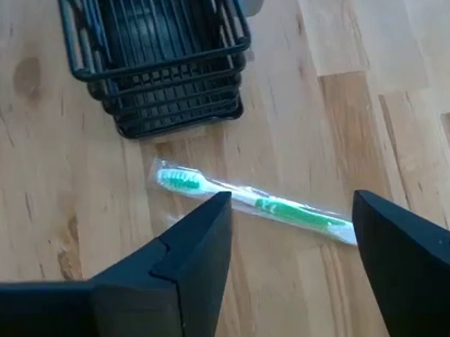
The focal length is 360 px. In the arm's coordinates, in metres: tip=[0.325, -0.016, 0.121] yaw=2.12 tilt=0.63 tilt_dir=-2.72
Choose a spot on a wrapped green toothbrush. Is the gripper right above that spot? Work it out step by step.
Wrapped green toothbrush: pixel (256, 204)
Where the gripper would land: (262, 222)
Gap right in the image ≈ -0.005 m
Gap up in the image ≈ 0.011 m
Image right, in the arm's axes = (cos(yaw), sin(yaw)) = (cos(2.12), sin(2.12)) = (-0.522, 0.853)
Image up, in the arm's axes = (-sin(yaw), cos(yaw)) = (-0.853, -0.522)
Move = gap right · image right + gap up · image up = -0.005 · (-0.522, 0.853) + 0.011 · (-0.853, -0.522) = (-0.007, -0.010) m
Target = tip + move = (0.325, -0.016) + (-0.007, -0.010) = (0.318, -0.026) m
Length of the move = √((-0.007)² + (-0.010)²) = 0.012 m
Lined up (within 0.02 m)? 0.012 < 0.02, so yes
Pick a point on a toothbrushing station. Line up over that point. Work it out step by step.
Toothbrushing station: pixel (149, 39)
Where the gripper would land: (262, 222)
Gap right in the image ≈ -0.081 m
Gap up in the image ≈ 0.123 m
Image right, in the arm's axes = (cos(yaw), sin(yaw)) = (cos(2.12), sin(2.12)) = (-0.522, 0.853)
Image up, in the arm's axes = (-sin(yaw), cos(yaw)) = (-0.853, -0.522)
Move = gap right · image right + gap up · image up = -0.081 · (-0.522, 0.853) + 0.123 · (-0.853, -0.522) = (-0.063, -0.133) m
Target = tip + move = (0.325, -0.016) + (-0.063, -0.133) = (0.262, -0.149) m
Length of the move = √((-0.063)² + (-0.133)²) = 0.147 m
Lined up to begin with (within 0.02 m)? 0.147 ≥ 0.02, so no
